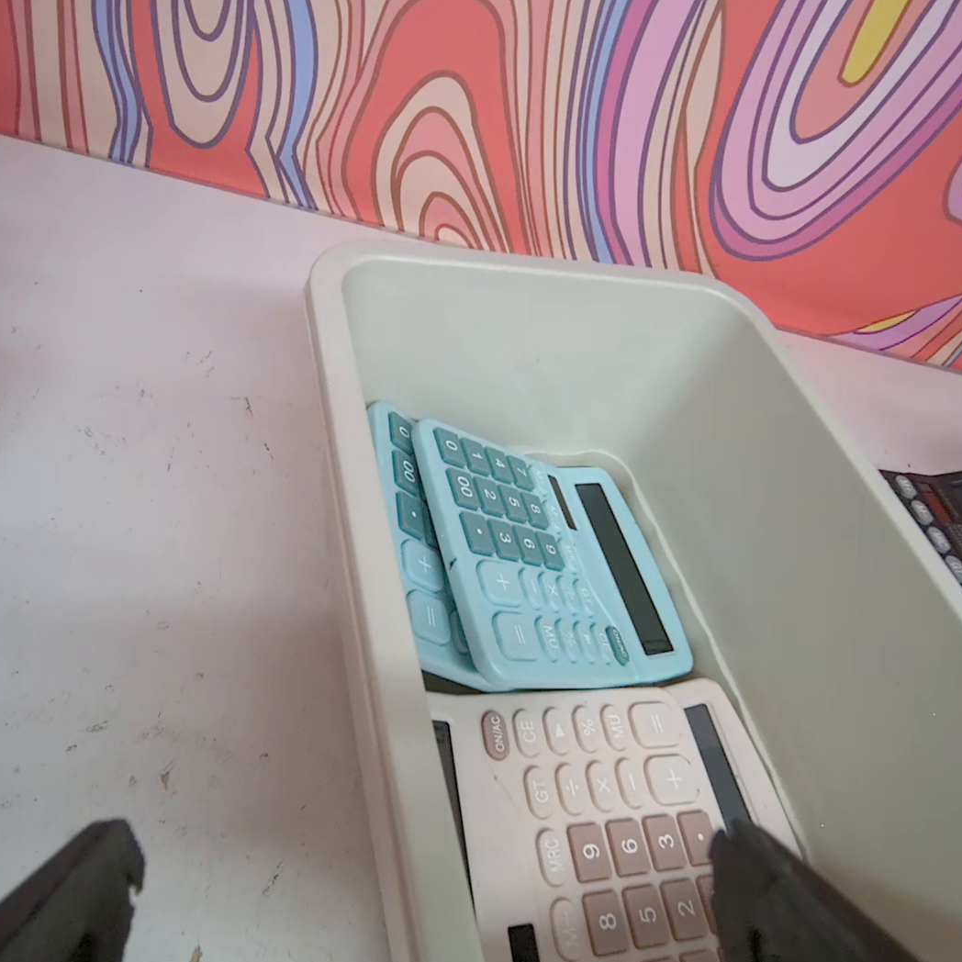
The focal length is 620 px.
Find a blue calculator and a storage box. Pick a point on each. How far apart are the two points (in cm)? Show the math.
Blue calculator: at (442, 648), depth ≈ 23.7 cm
Storage box: at (626, 369), depth ≈ 31.7 cm
Offset across the image ≈ 15.3 cm
Depth offset = 31.7 − 23.7 = 8.0 cm
Distance = √(offset across the image² + depth offset²) = √(15.3² + 8.0²) = 17.3 cm
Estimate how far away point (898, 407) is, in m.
0.566
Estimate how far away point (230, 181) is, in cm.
50.9
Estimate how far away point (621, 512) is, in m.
0.330
